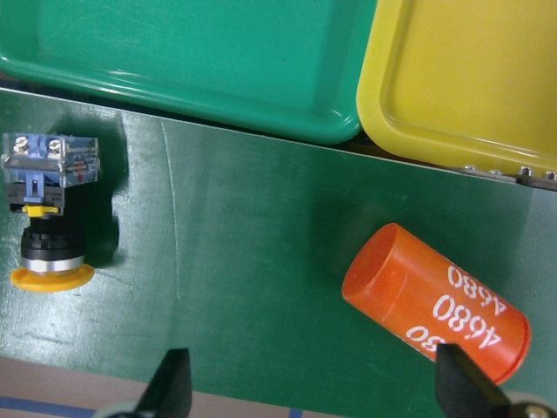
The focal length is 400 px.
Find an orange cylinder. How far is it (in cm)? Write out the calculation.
Pixel: (399, 280)
Opposite edges: (412, 347), (465, 272)
Span in the image = √((465 - 412)² + (347 - 272)²) = 92 px
Real span ≈ 4.4 cm
Depth = focal length × real span / span in the image = 400 × 4.4 / 92 = 19.1 cm
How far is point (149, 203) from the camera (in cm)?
21.8
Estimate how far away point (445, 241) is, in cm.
22.0
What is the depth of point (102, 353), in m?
0.23
